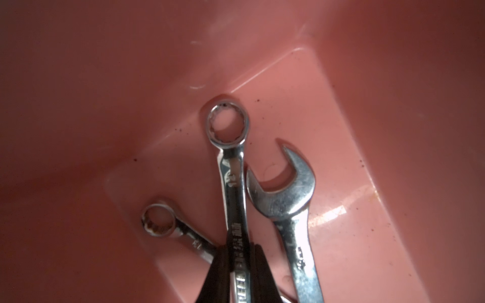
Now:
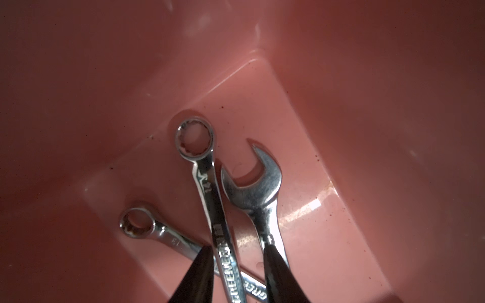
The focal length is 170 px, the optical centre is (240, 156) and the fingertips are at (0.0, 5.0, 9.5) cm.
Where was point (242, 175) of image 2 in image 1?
[270, 178]
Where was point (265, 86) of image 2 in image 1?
[307, 77]
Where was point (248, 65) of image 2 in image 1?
[291, 54]
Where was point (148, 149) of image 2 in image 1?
[175, 142]
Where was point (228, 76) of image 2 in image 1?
[268, 65]
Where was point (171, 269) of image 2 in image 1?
[191, 275]
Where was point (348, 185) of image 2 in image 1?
[398, 197]
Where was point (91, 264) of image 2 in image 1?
[107, 263]
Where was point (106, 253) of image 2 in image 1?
[124, 252]
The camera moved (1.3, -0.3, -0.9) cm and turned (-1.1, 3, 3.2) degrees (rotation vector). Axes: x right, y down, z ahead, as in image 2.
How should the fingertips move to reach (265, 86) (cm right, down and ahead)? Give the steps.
Match in image 1: (307, 77)
Lens distortion: small
With the camera's turn undone = (307, 77) rotated by (1.1, -3, -3.2) degrees = (293, 71)
Disparity in x = 293 − 265 = 28 px
Pixels from centre = 293 − 240 = 53 px
Depth = (focal length × move right − pixels from centre × move ahead) ÷ disparity = (170 × 1.3 − 53 × (-0.9)) ÷ 28 = (221 − (-47.7)) ÷ 28 = 268.7 ÷ 28 = 9.6 cm
Right of the camera ≈ 1.5 cm
Down from the camera ≈ -3.7 cm
Offset = (right, down, depth) − fingertips = (1.5, -3.7, 9.6) − (0.0, 5.0, 9.5) = (1.5, -8.7, 0.1) cm
Is that point where the fingertips would close? no
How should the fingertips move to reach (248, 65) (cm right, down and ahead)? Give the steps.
Match in image 1: (291, 54)
Lens distortion: small
With the camera's turn undone = (291, 54) rotated by (1.1, -3, -3.2) degrees = (276, 48)
Disparity in x = 276 − 248 = 28 px
Pixels from centre = 276 − 240 = 36 px
Depth = (focal length × move right − pixels from centre × move ahead) ÷ disparity = (170 × 1.3 − 36 × (-0.9)) ÷ 28 = (221 − (-32.4)) ÷ 28 = 253.4 ÷ 28 = 9.1 cm
Right of the camera ≈ 0.4 cm
Down from the camera ≈ -4.6 cm
Offset = (right, down, depth) − fingertips = (0.4, -4.6, 9.1) − (0.0, 5.0, 9.5) = (0.4, -9.6, -0.4) cm
Is that point where the fingertips would close? no
